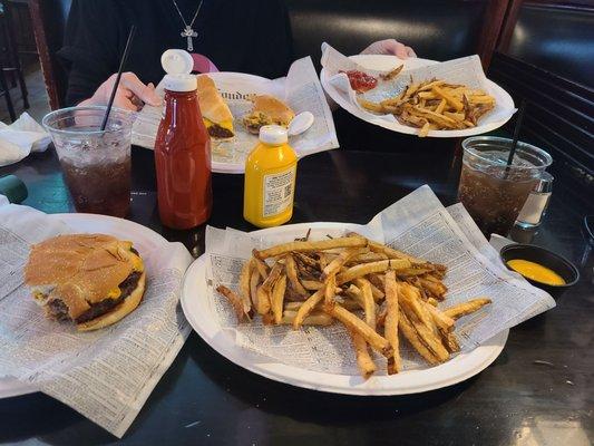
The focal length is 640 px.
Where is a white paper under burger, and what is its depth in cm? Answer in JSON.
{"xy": [240, 105], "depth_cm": 106.3}
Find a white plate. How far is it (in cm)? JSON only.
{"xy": [322, 379], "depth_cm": 53.0}
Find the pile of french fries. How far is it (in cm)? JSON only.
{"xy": [350, 296], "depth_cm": 61.6}
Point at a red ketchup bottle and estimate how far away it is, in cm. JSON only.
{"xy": [182, 148], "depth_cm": 67.5}
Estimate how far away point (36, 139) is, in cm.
86.2
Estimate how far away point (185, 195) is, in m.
0.707
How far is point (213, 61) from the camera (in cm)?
127.3
